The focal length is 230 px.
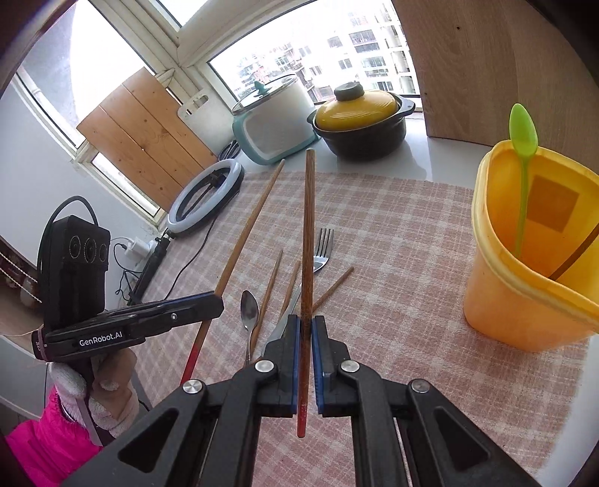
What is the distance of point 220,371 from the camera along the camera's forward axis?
281 mm

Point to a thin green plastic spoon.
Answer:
(523, 165)

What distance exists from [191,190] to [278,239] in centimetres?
43.0

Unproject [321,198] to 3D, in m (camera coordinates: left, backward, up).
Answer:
(-0.031, -0.358, 0.099)

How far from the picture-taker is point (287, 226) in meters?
0.360

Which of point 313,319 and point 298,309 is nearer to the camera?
point 313,319

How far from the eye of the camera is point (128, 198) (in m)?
0.532

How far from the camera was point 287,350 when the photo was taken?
93mm

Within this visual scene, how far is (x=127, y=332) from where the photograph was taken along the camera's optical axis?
108 millimetres

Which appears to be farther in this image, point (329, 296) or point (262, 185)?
point (262, 185)

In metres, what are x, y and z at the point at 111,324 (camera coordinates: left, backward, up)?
(0.117, -0.101, -0.039)

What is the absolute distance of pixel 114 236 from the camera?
49.8cm

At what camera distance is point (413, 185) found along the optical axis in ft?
0.950

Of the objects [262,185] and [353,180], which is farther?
[262,185]

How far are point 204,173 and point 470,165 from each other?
661mm

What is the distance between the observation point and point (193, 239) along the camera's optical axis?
48.7 cm

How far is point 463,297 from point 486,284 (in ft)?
0.336

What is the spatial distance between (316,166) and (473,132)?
0.997 ft

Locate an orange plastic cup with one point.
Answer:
(524, 262)
